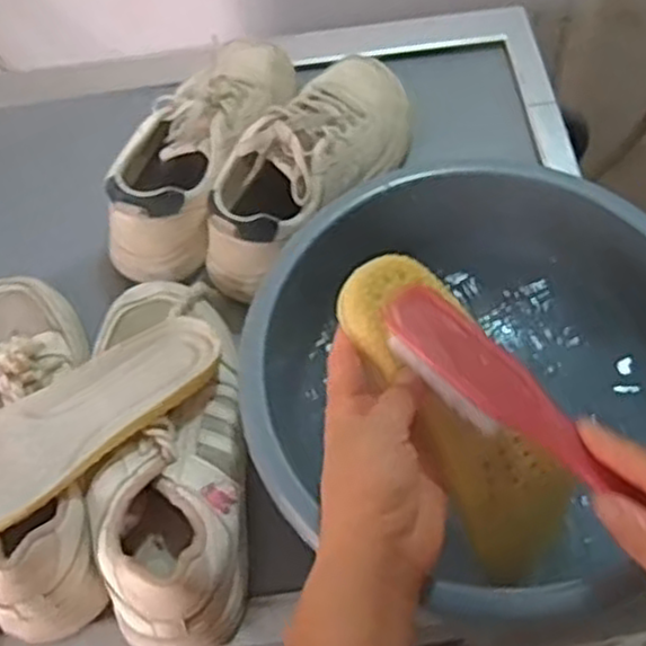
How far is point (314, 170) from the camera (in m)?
0.611
